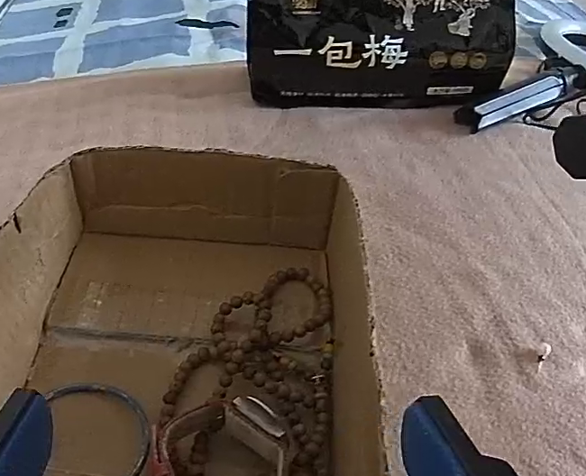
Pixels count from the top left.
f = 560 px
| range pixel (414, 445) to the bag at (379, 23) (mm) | 397 |
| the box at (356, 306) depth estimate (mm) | 250 |
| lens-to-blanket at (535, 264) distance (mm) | 347 |
